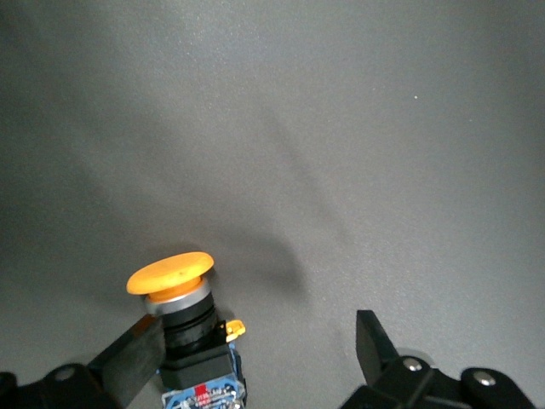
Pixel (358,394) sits 85 mm from the camera.
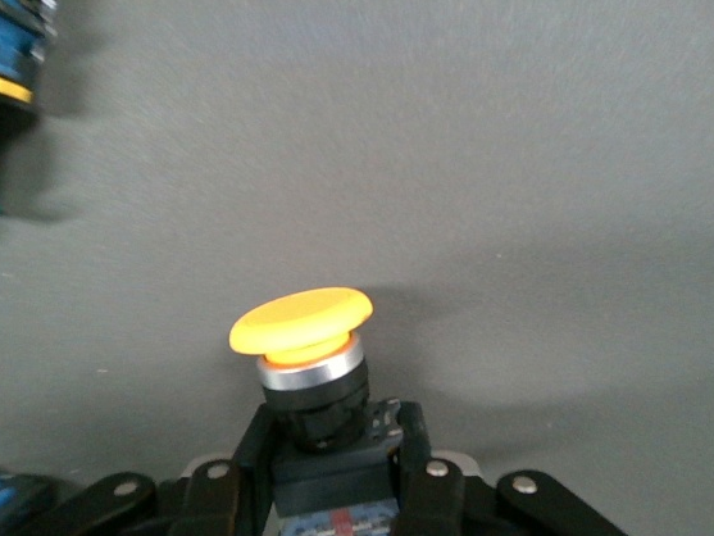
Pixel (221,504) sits 103 mm from the camera.
